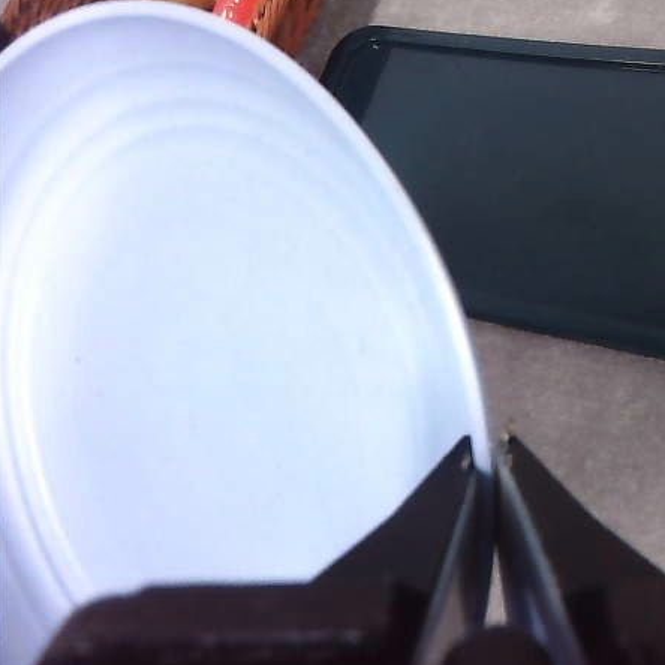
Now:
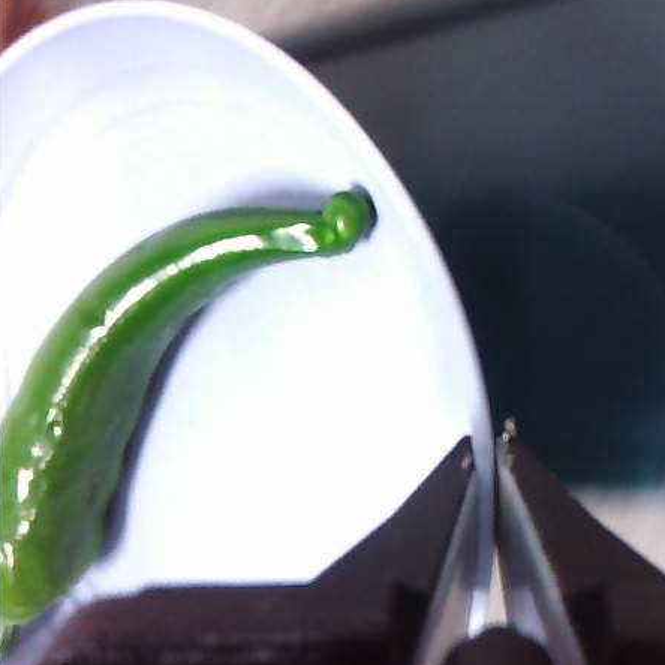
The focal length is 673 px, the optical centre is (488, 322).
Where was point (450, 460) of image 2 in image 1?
on the gripper
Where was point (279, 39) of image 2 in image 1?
[498, 41]
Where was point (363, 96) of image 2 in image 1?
[547, 90]
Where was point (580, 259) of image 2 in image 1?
[663, 219]
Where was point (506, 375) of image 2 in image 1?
[594, 273]
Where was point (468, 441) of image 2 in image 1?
on the gripper
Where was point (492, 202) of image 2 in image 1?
[616, 173]
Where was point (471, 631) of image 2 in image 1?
moved
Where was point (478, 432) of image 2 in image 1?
moved
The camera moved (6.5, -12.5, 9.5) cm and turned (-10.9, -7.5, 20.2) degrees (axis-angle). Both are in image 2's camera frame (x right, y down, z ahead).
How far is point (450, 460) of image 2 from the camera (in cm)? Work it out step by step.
Match in image 1: it moves with the camera, so can't triangulate
Depth ≈ 11.6 cm
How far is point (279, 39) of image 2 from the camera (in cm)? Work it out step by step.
Match in image 1: (498, 41)
Lens distortion: small
With the camera's turn undone = (498, 41) rotated by (10.9, 7.5, -20.2) degrees = (458, -122)
Disparity in x = 458 − 279 = 179 px
Pixels from centre = 458 − 488 = -30 px
Depth = (focal length × move right − pixels from centre × move ahead) ÷ disparity = (673 × 6.5 − (-30) × 9.5) ÷ 179 = (4374.5 − (-285)) ÷ 179 = 4659.5 ÷ 179 = 26.0 cm
